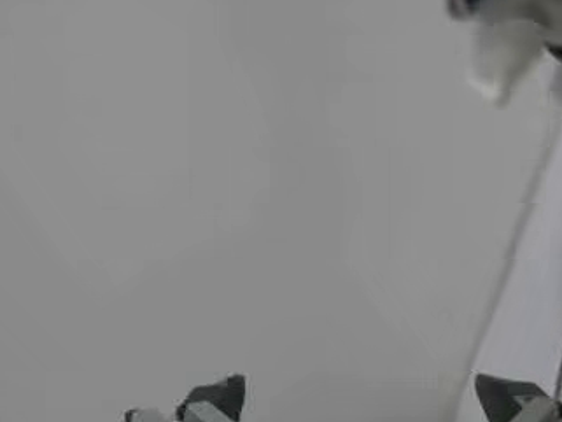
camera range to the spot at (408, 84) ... 67.9 centimetres
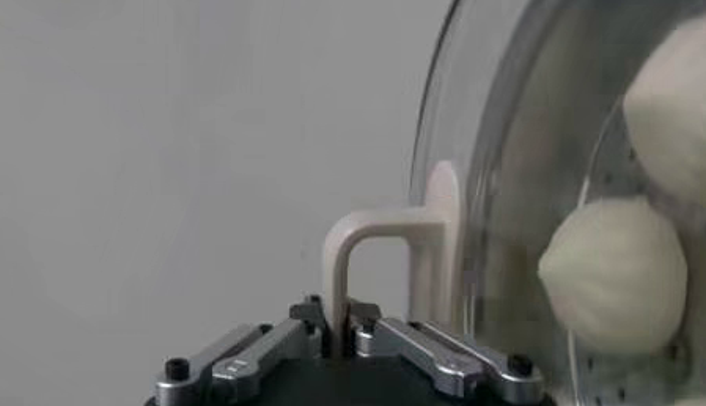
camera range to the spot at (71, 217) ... 55.5 centimetres
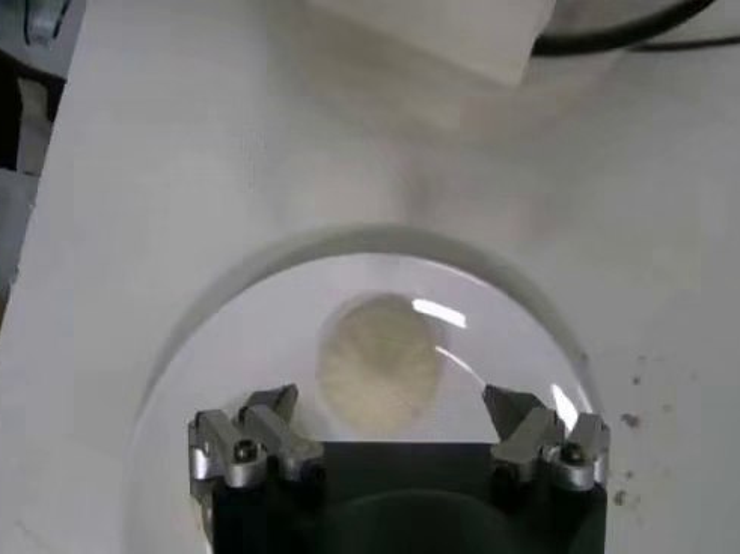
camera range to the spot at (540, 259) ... 37.8 centimetres
